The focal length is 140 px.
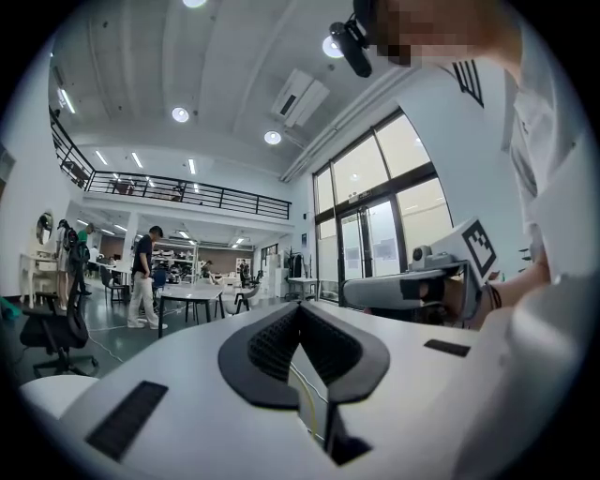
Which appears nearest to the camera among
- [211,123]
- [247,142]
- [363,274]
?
[363,274]

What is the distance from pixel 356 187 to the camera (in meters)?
3.44

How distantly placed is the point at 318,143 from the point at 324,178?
115.7 centimetres

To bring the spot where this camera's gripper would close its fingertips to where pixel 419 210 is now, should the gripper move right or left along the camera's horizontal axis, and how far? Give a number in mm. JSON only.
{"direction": "right", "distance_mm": 2320}

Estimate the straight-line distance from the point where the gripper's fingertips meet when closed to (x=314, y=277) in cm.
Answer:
427.0

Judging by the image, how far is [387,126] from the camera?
8.796 feet

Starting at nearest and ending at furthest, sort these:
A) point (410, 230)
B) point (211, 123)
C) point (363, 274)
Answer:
point (410, 230), point (363, 274), point (211, 123)

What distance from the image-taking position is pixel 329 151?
4.04 m

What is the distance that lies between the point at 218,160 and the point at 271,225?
3.04 metres

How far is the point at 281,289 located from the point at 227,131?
230.15 inches

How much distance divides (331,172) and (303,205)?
1.47m

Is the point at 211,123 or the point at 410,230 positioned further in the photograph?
the point at 211,123

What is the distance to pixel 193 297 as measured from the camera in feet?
3.80

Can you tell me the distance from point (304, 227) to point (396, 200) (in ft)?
9.27

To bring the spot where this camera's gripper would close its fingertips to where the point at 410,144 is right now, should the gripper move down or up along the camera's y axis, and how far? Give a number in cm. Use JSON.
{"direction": "up", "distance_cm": 201.7}

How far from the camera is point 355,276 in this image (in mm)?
3166

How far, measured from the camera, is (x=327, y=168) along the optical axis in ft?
14.75

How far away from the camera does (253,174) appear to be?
5.10 meters

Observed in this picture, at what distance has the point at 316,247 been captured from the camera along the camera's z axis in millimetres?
4430

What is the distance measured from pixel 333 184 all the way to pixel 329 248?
1951 mm

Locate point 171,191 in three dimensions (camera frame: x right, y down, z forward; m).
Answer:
(-3.929, -1.366, 3.429)

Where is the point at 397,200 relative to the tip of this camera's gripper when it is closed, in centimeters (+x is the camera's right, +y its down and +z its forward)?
(205.0, -78.7, 242.2)

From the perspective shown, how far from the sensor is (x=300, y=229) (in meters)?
4.84

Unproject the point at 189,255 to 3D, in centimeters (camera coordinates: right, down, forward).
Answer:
(-301.8, 56.1, 339.5)

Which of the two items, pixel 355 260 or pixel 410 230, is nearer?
pixel 410 230

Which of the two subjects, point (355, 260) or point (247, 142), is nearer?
point (355, 260)

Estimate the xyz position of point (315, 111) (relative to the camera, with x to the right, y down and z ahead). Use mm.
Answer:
(530, -3673, 3355)
